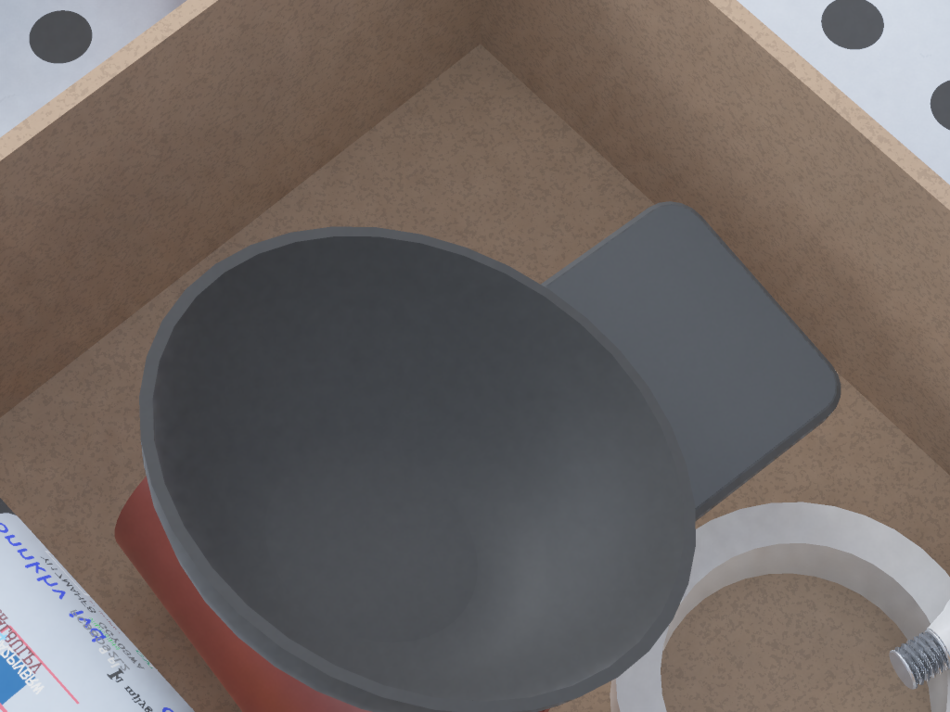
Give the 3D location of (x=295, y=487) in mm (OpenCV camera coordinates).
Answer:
(-43, 31, 558)

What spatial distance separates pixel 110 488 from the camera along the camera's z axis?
0.664 m

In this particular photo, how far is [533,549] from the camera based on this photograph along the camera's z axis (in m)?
0.568

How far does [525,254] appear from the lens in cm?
69.7

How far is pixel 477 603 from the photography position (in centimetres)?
55.6

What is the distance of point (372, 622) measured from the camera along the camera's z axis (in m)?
0.542

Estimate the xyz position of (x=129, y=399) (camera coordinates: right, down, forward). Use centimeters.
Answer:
(-10.0, 1.3, 67.6)

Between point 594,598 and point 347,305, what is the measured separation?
3.70 inches

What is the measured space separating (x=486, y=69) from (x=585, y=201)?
0.055 metres

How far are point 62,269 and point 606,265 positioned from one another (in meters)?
0.150

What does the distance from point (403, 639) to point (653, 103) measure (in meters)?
0.193

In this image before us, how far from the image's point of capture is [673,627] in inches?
25.24

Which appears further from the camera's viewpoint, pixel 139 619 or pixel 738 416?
pixel 139 619

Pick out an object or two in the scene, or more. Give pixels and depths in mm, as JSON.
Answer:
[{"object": "bowl", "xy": [414, 474], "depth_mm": 574}]

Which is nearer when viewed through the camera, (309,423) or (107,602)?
(309,423)

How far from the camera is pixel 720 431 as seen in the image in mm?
595

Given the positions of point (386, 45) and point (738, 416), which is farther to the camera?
point (386, 45)

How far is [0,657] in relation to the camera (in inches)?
19.97
